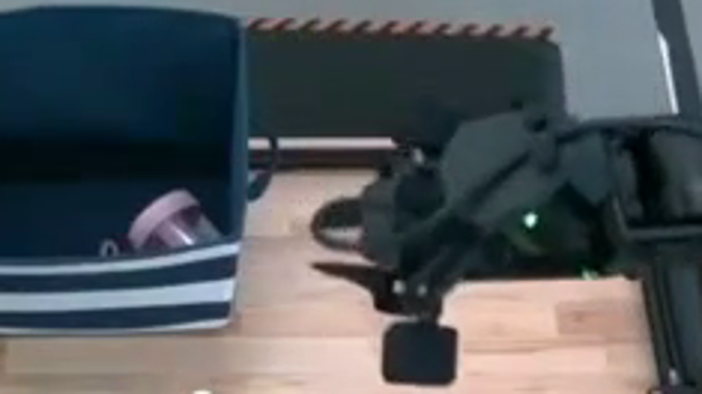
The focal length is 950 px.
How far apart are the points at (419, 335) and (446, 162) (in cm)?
12.6
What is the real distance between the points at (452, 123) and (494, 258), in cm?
10.9
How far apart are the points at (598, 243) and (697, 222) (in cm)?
5.2
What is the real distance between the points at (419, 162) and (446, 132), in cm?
2.5
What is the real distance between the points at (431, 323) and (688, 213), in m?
0.165
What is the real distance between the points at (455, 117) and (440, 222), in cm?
10.5
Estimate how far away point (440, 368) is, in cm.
60.2
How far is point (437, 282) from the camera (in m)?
0.539
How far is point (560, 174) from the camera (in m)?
0.467
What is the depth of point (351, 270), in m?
0.635
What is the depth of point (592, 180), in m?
0.490
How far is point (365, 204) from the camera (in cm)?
55.6
